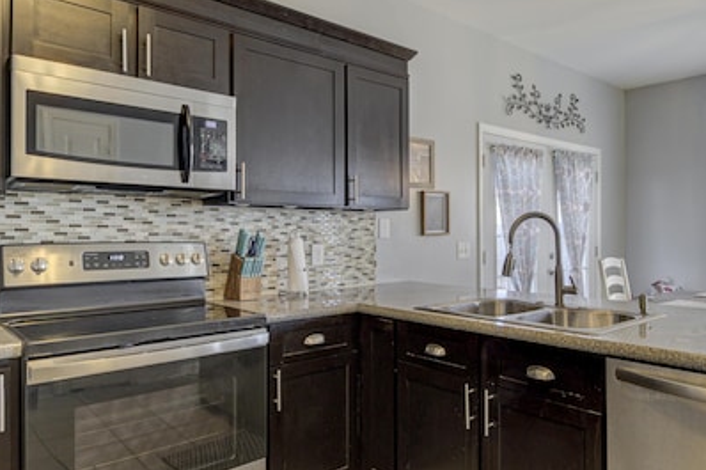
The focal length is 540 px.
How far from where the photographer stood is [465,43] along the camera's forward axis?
395 centimetres

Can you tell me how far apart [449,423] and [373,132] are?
156 cm

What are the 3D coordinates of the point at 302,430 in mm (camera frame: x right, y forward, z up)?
(-202, 2294, -821)

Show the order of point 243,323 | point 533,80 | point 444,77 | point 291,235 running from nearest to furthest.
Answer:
1. point 243,323
2. point 291,235
3. point 444,77
4. point 533,80

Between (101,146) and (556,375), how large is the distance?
5.80ft

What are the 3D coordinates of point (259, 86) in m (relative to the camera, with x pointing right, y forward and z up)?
(-0.40, 2.51, 0.66)

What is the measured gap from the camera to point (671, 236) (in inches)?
200

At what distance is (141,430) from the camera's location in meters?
1.89

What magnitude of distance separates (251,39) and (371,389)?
1632 millimetres

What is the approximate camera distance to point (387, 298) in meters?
2.60

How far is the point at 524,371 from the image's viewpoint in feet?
5.87

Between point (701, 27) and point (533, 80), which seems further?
point (533, 80)

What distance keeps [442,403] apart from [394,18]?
251 centimetres

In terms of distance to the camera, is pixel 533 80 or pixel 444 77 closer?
pixel 444 77

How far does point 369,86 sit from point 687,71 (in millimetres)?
3694

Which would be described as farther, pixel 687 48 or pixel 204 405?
pixel 687 48

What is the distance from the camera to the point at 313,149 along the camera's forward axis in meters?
2.68

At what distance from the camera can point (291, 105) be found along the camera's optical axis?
2611 mm

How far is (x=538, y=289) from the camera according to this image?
451 cm

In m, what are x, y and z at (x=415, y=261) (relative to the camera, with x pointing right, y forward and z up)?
(0.43, 3.56, -0.18)

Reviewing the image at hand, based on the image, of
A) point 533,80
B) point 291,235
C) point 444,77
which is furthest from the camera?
point 533,80

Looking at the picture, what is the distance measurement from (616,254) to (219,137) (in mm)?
4499

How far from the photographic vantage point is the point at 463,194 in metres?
3.90
